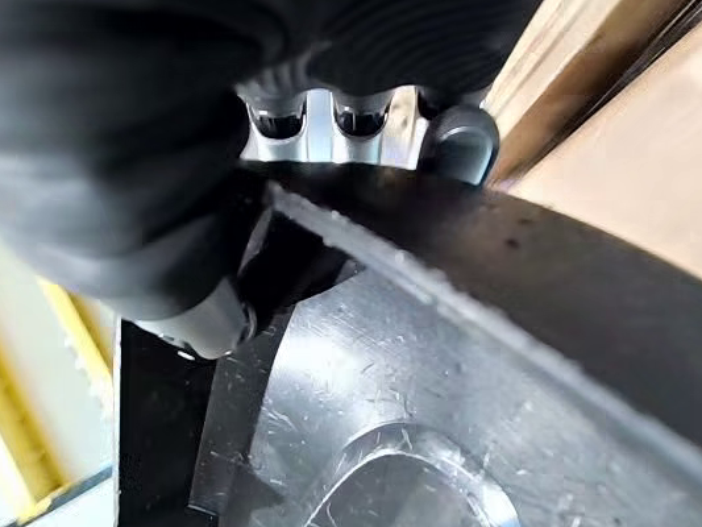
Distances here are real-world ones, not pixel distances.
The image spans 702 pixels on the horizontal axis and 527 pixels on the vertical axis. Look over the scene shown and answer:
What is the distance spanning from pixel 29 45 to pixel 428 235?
0.168 ft

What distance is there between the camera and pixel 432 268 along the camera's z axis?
0.055 metres

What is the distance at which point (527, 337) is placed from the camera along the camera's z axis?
0.155 feet

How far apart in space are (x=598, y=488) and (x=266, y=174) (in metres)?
0.134

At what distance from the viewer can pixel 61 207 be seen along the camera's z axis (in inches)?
2.06

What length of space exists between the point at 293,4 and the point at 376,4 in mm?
17

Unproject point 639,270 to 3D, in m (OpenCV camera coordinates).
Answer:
(0.043, 0.001, 0.064)

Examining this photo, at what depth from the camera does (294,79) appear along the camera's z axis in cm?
8.4

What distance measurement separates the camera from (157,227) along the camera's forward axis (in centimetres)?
6.1

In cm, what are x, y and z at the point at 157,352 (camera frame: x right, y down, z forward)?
(-6.2, 2.8, 12.9)

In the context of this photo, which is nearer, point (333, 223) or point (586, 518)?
point (333, 223)

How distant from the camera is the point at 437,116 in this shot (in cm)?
10.6

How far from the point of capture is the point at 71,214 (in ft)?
0.175

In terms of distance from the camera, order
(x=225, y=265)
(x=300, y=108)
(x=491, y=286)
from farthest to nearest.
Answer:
(x=300, y=108), (x=225, y=265), (x=491, y=286)

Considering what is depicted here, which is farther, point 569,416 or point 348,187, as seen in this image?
point 569,416

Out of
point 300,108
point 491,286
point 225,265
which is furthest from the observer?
point 300,108

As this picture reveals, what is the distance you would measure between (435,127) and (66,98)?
0.268 feet

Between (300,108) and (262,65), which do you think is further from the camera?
(300,108)

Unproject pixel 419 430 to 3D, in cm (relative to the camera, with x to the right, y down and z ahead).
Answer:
(2.2, 5.4, 13.3)

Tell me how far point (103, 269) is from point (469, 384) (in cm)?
11.6

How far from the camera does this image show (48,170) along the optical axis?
0.048 m

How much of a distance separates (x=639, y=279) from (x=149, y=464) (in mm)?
161

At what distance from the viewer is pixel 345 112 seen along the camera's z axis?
0.121 m
